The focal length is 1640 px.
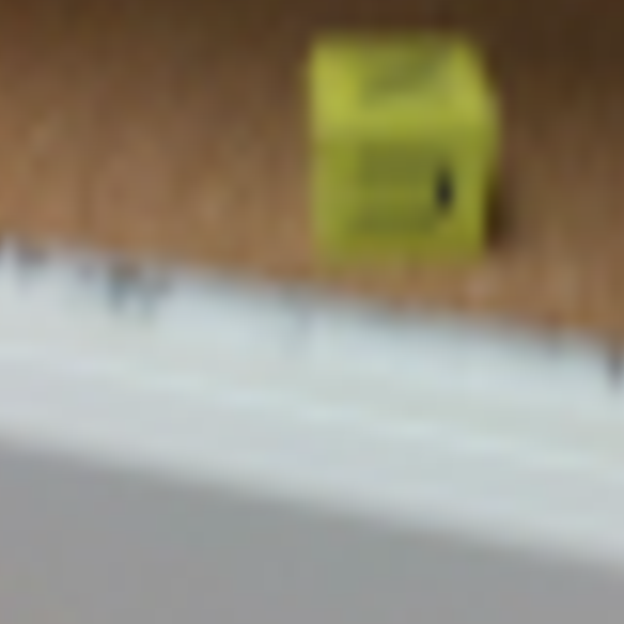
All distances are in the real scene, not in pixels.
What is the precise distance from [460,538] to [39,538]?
3.29 inches

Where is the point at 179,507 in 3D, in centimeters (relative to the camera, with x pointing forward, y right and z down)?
(30.8, -2.5, 3.7)

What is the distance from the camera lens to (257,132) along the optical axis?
394 millimetres

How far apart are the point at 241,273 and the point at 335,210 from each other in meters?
0.02

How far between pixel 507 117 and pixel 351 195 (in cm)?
7.8

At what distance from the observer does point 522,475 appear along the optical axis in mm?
302

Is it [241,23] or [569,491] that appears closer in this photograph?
[569,491]

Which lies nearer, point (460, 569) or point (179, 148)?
point (460, 569)

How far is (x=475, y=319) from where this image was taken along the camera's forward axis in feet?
1.08

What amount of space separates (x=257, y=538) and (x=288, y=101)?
0.457ft

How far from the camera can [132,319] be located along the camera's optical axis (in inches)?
13.18

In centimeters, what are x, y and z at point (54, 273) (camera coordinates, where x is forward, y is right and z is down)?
(33.9, -5.3, -0.8)

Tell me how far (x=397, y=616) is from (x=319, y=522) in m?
0.02

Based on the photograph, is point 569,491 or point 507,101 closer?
point 569,491

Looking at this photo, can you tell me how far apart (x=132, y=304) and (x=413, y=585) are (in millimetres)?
83

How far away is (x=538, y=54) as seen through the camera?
432 mm

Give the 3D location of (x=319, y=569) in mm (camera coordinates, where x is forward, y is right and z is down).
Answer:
(306, 1, 48)

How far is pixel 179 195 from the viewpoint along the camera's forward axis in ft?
1.21

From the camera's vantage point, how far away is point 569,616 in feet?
0.97

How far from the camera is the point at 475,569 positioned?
29.7cm

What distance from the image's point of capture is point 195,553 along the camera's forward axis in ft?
1.02
